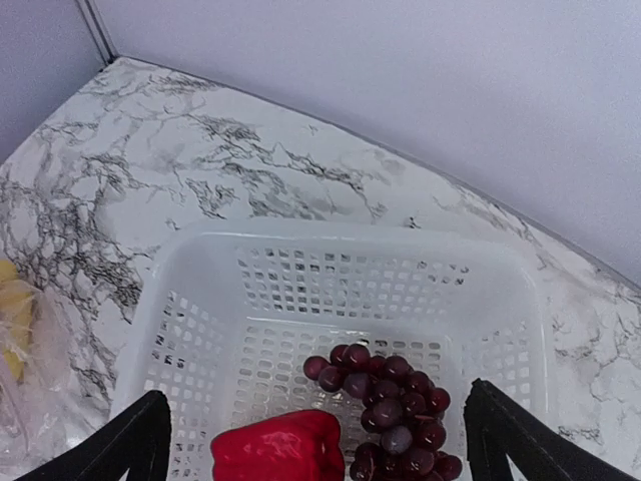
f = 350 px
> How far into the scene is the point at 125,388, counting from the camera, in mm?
174 millimetres
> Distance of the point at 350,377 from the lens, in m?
0.235 metres
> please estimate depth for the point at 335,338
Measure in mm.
289 millimetres
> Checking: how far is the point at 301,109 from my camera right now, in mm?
442 millimetres
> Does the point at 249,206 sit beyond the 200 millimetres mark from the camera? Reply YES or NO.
YES
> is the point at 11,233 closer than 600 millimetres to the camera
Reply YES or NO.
YES
